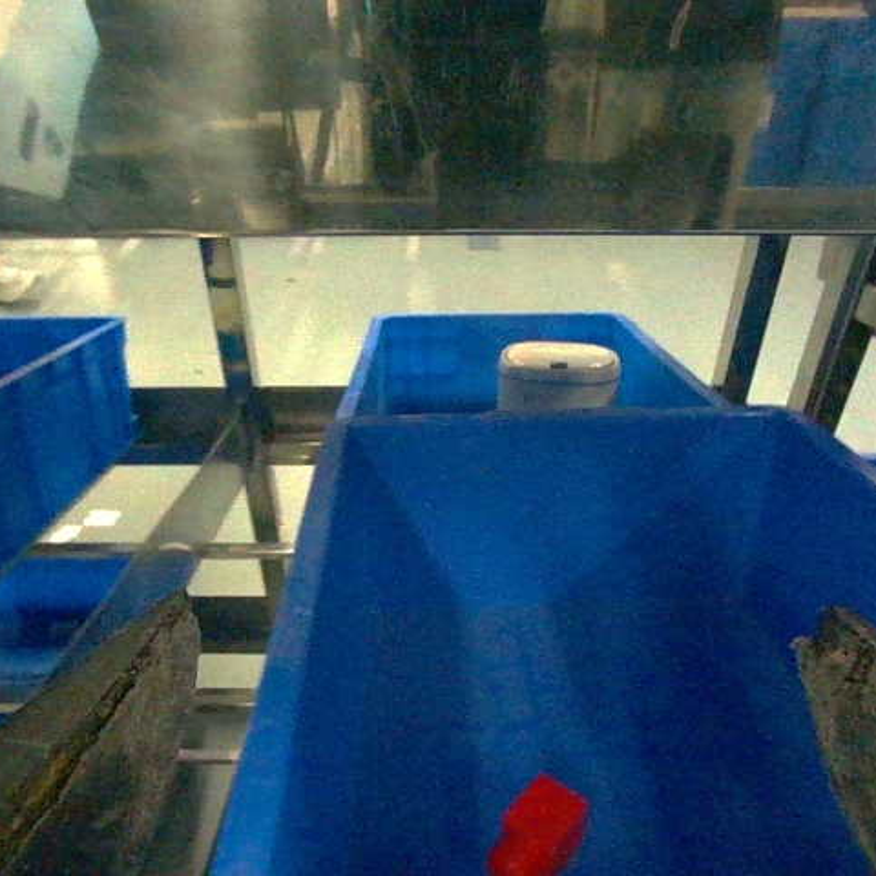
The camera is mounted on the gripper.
Pointing the fingers straight at the small red block at (542, 825) calls for a shift of 42 mm to the right and 289 mm down.
The remaining forward travel before the fingers are even with the small red block at (542, 825) is 156 mm.
